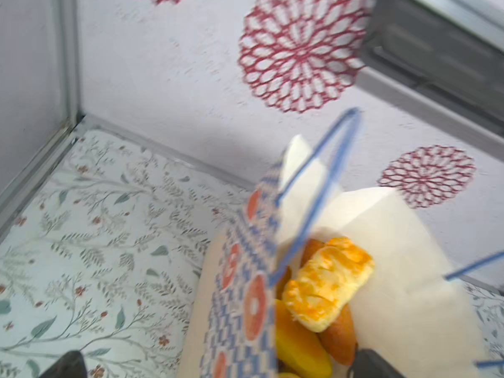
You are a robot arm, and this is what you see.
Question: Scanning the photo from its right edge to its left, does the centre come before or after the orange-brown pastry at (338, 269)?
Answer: after

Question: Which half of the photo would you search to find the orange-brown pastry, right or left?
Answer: right

